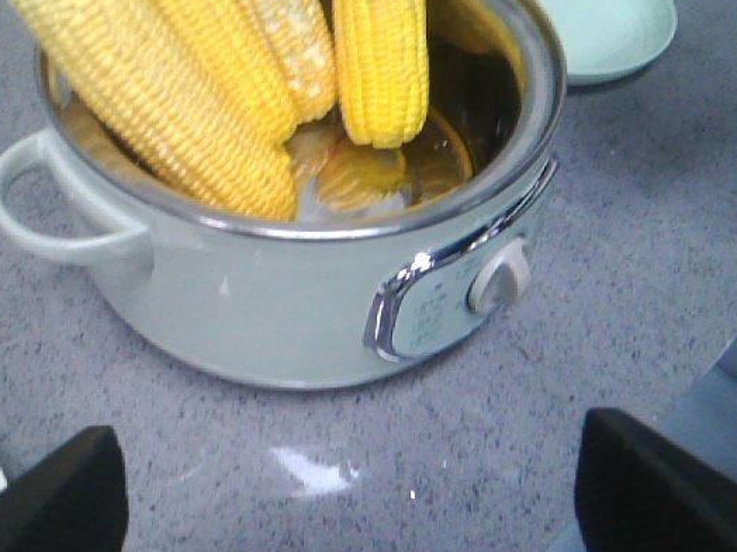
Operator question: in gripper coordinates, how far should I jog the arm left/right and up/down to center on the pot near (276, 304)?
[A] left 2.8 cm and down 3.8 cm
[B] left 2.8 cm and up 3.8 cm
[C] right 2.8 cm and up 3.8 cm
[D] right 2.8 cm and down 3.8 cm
[A]
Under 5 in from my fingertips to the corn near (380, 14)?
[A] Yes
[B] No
[B]
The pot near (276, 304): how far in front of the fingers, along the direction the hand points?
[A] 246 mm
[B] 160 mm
[B]
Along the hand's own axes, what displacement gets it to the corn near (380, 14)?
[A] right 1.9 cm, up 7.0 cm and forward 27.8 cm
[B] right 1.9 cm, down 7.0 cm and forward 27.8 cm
[A]
